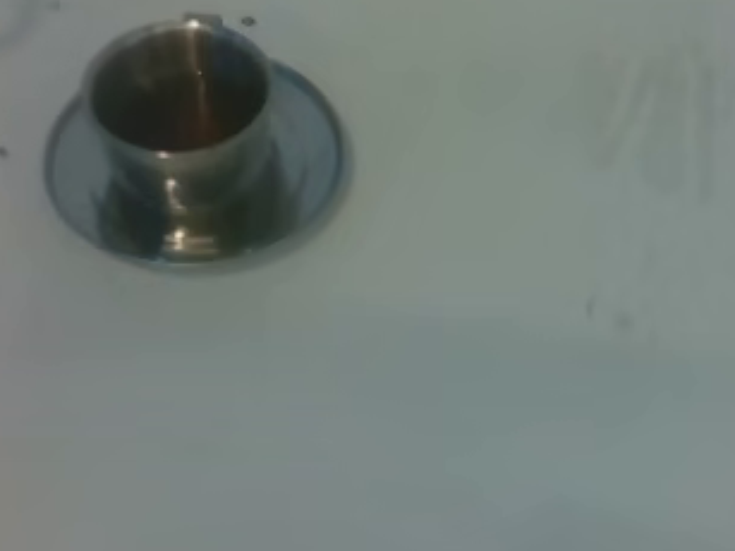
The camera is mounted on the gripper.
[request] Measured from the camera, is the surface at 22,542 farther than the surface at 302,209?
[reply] No
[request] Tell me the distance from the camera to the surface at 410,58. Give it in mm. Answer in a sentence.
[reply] It's about 526 mm away.
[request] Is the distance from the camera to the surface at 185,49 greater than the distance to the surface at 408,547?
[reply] Yes
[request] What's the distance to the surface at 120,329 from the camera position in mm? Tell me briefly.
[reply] About 453 mm.
